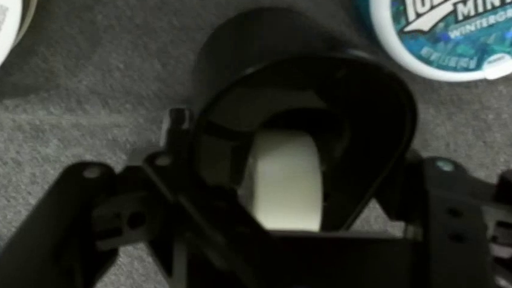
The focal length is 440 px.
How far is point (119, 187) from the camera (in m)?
0.116
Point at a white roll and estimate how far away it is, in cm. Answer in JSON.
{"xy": [285, 170], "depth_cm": 13.8}
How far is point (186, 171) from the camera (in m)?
0.118
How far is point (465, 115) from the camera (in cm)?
19.9
